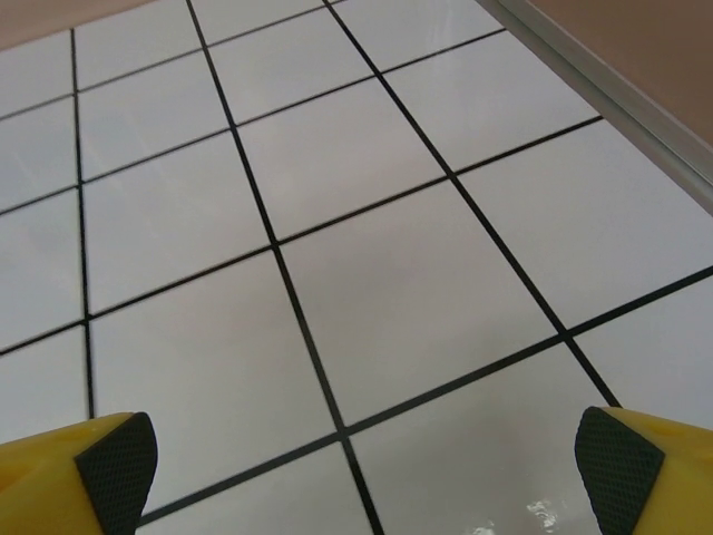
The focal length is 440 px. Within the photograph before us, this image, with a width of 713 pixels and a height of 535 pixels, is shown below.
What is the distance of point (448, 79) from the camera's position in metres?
0.277

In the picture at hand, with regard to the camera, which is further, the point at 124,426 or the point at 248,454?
the point at 248,454

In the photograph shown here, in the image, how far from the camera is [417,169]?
9.46 inches

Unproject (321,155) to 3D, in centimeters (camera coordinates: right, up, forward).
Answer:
(-2.0, 6.8, 25.5)

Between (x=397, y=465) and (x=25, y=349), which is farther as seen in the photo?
(x=25, y=349)

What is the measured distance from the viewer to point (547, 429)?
164mm

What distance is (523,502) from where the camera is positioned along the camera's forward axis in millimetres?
153

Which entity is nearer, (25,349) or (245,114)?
(25,349)

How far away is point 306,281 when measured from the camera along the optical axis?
0.212 meters

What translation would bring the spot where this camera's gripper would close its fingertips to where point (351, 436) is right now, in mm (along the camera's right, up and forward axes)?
(-4, -30, 79)

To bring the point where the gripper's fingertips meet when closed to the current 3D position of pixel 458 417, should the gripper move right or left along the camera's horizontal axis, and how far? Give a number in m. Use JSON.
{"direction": "right", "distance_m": 0.038}

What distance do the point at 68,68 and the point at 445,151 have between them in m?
0.303

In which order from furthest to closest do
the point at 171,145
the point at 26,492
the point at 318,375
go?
the point at 171,145 > the point at 318,375 > the point at 26,492

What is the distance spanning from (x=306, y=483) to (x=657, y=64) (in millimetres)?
305

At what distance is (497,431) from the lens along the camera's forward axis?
0.166 metres

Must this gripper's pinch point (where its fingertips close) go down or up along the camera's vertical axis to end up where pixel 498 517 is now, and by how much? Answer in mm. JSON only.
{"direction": "down", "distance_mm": 51}

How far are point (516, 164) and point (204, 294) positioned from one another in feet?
0.573

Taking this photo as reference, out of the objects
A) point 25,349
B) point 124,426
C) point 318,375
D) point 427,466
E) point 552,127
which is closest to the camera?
point 124,426

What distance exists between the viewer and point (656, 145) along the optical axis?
22.9 centimetres

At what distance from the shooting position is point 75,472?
69mm

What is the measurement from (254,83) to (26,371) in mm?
218

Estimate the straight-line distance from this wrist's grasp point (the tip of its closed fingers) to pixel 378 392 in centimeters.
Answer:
8.8

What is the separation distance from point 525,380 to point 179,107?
271mm

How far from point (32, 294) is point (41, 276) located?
0.036 feet

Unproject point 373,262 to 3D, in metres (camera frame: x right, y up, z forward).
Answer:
(0.009, 0.005, 0.213)

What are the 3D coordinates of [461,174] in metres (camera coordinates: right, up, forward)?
(0.056, 0.052, 0.235)

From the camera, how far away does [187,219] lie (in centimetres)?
24.3
